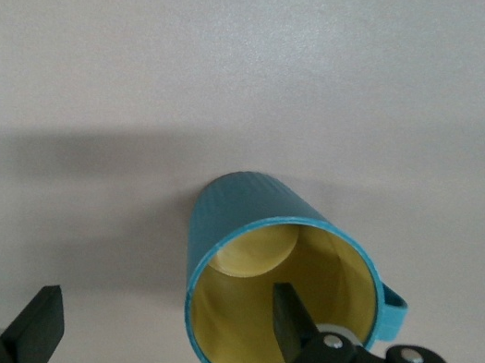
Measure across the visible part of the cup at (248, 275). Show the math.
Physical span ≈ 7.4 cm
Endpoints: (187, 294), (358, 243)
Apparent span = √((358 - 187)² + (294 - 243)²) = 178 px
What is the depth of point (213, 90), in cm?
21.9
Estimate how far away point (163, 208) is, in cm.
23.4
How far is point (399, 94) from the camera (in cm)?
22.1
